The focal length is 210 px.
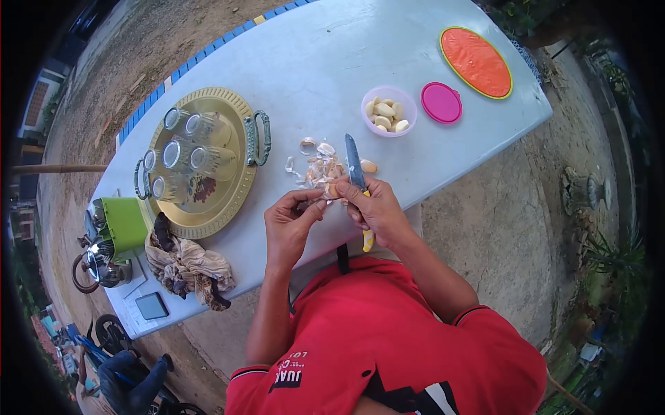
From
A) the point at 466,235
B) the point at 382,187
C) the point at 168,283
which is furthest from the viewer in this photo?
the point at 466,235

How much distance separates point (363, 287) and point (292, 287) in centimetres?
20.0

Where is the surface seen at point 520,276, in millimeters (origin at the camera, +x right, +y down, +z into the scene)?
(1271, 427, 1001)

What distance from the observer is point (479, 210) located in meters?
1.027

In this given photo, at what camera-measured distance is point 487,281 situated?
3.355 ft

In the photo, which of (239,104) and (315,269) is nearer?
(239,104)

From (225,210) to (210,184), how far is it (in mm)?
79

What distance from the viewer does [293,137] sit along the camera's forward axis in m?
0.381

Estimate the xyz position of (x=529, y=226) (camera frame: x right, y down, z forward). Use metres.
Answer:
(1.299, 0.081, 0.983)

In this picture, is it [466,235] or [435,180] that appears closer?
[435,180]

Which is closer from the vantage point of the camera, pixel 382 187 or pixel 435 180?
pixel 382 187

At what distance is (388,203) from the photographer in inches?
12.06

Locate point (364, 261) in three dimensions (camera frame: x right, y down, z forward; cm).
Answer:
(6.7, 10.8, 47.5)

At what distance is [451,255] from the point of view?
1.036 m

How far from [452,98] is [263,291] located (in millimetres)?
527

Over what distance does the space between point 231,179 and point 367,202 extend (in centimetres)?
26.7

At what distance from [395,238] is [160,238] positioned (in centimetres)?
48.1

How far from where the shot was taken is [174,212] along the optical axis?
0.395 metres

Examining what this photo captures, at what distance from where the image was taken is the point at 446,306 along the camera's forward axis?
309 mm

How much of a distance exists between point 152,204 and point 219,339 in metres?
1.269

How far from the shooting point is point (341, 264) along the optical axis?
45.5 centimetres

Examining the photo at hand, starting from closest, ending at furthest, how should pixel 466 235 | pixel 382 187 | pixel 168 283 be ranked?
pixel 382 187 < pixel 168 283 < pixel 466 235

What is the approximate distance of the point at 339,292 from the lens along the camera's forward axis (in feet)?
1.255
